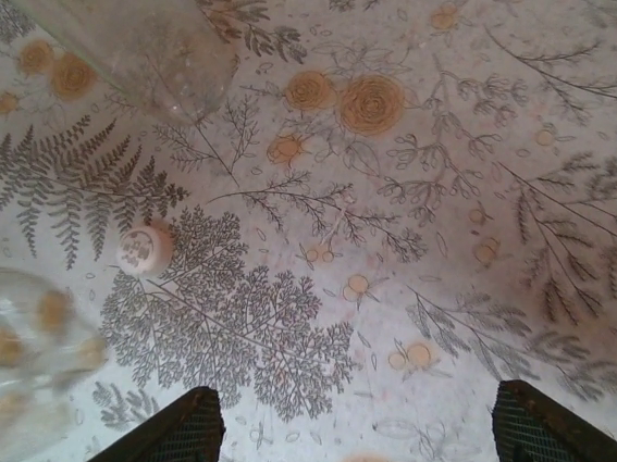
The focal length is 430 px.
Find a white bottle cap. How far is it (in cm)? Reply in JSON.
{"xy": [144, 253], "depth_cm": 23.7}
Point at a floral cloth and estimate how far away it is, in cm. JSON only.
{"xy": [431, 203], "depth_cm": 22.4}
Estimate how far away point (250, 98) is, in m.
0.261
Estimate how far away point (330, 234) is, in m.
0.232
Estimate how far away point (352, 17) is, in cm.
25.9
